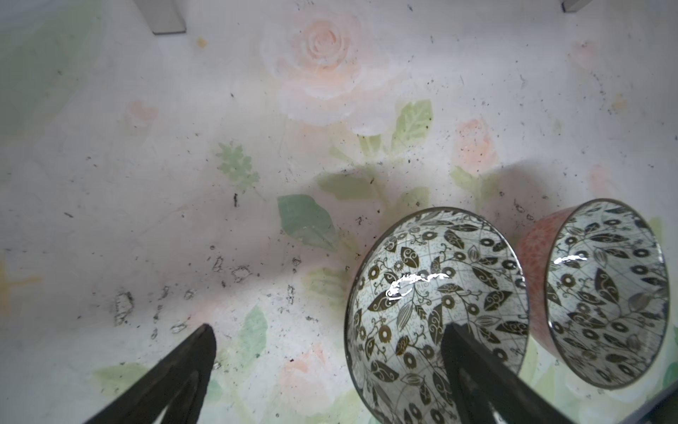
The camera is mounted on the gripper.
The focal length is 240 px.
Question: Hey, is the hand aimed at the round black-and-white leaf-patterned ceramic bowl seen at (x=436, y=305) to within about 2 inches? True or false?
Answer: false

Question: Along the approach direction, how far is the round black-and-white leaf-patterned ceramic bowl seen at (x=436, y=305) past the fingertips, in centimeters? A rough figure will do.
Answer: 6

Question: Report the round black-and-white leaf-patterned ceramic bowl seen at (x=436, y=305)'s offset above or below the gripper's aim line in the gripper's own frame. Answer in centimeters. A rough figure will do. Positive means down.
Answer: 5

